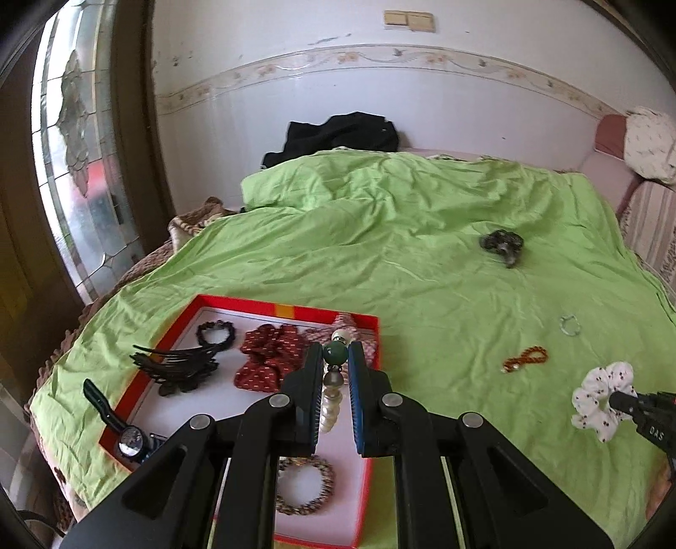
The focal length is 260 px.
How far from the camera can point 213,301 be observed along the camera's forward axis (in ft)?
1.162

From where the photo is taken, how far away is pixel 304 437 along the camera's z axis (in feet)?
0.220

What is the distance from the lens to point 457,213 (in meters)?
0.548

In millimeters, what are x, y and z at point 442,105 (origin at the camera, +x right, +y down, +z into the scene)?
(362, -601, 680)

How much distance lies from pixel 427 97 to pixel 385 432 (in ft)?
3.119

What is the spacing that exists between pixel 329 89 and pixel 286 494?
3.332 feet

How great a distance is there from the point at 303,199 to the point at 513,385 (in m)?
0.603

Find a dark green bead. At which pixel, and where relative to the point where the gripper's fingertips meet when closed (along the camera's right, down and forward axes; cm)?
[335, 352], offset (0.0, -0.3, -1.7)

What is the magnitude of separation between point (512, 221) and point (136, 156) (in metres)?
1.313

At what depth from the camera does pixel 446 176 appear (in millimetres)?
554

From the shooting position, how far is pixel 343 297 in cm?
40.1

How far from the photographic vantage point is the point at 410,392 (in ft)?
0.847

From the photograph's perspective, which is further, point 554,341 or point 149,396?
point 554,341

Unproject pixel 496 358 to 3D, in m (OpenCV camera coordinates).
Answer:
(0.208, 0.099, 0.280)

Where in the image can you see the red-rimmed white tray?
(254,306)

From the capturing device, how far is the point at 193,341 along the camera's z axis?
307 mm

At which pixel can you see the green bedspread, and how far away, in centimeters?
[423,262], 47.4 centimeters

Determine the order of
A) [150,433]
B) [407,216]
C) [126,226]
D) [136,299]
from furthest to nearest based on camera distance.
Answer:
[126,226]
[407,216]
[136,299]
[150,433]

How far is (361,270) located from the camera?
469mm

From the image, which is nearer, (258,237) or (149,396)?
(149,396)
